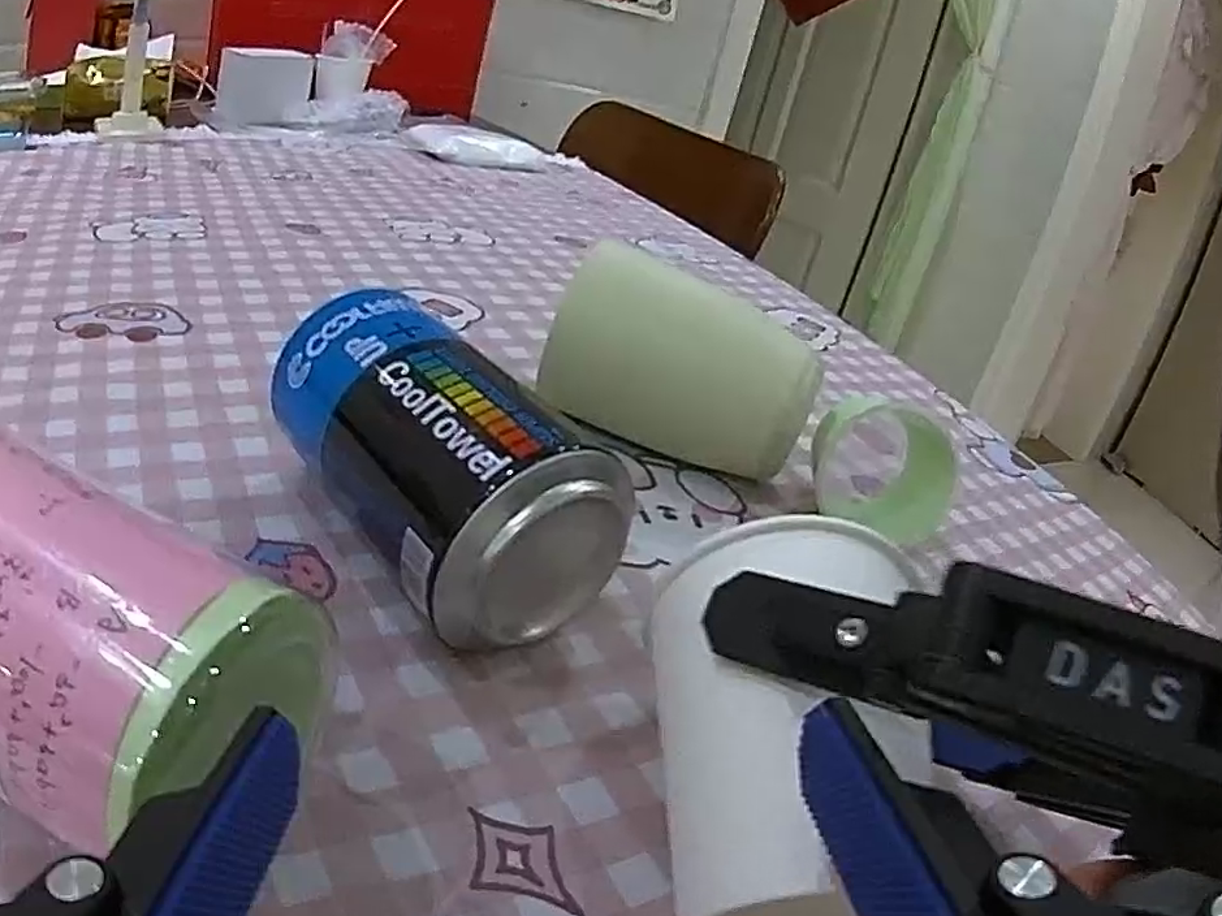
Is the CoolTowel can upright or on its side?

On its side

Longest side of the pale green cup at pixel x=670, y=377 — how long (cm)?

Approximately 11 centimetres

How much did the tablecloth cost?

Can't tell from the photo

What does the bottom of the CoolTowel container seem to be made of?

Metal

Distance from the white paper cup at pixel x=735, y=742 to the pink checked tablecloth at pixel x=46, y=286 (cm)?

Approximately 40 centimetres

